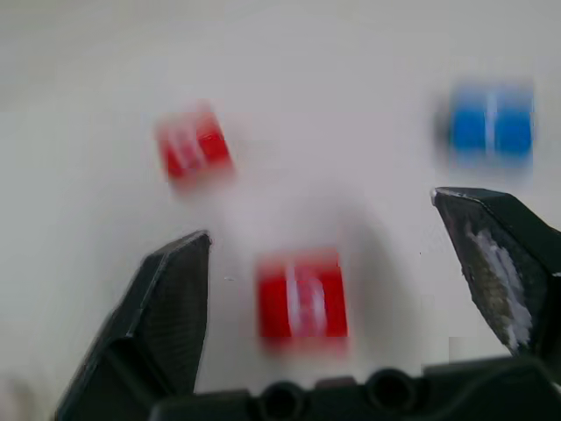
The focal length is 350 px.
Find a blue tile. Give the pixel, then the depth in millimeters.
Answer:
(491,127), 129 millimeters

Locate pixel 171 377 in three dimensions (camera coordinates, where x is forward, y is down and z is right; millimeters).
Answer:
(70, 34, -21)

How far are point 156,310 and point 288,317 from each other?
0.050 metres

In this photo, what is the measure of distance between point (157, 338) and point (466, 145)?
0.421 feet

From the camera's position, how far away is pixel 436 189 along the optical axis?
10.0 cm

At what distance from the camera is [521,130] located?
0.127 meters

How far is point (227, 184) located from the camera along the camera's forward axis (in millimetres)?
149

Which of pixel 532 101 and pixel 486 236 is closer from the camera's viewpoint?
pixel 486 236

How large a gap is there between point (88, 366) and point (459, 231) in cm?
8.6

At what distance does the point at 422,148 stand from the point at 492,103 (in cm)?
3.0

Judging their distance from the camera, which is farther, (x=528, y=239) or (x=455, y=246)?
(x=455, y=246)

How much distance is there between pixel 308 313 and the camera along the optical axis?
0.108m

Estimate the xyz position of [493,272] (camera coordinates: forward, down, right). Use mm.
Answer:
(74, 13, 47)

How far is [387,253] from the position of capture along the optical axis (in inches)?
4.94

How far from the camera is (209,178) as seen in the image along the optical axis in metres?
0.149

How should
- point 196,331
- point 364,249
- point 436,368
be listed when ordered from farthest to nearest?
point 364,249 > point 196,331 > point 436,368

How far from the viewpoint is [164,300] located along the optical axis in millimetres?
73

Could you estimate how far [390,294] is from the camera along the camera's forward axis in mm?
120
